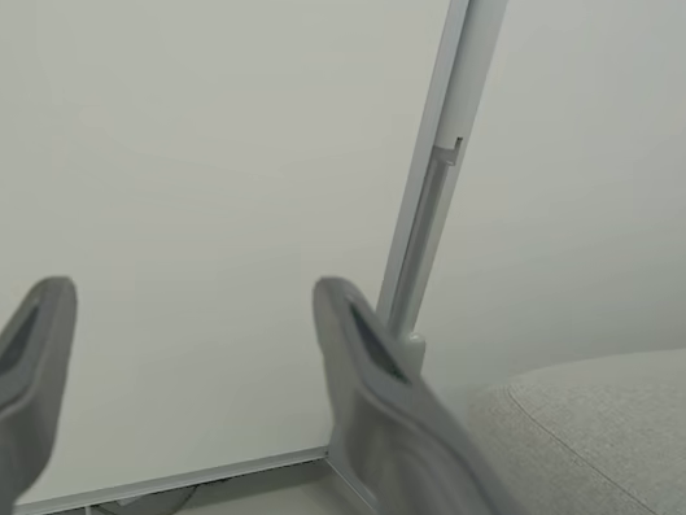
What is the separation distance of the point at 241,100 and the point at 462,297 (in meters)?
0.45

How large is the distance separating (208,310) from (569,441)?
0.37 metres

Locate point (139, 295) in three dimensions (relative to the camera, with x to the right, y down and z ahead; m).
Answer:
(-0.210, 0.040, 0.635)

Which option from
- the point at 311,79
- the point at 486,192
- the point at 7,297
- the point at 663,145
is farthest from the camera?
the point at 663,145

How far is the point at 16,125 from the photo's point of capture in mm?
505

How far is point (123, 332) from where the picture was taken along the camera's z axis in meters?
0.64

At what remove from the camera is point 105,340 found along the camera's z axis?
632 mm

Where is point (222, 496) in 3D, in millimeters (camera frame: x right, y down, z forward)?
(-164, 329, 857)

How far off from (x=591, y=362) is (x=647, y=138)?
17.75 inches

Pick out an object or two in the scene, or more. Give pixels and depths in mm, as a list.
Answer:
- metal post (444,155): 795 mm

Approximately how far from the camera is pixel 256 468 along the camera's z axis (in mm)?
828

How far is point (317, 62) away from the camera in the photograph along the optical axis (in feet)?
2.12

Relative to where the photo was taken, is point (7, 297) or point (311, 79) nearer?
point (7, 297)

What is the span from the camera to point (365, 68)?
68.2cm

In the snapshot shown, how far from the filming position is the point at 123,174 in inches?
22.74

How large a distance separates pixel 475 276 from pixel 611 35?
346mm

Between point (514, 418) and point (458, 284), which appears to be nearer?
point (514, 418)

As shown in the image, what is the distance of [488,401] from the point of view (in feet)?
2.02
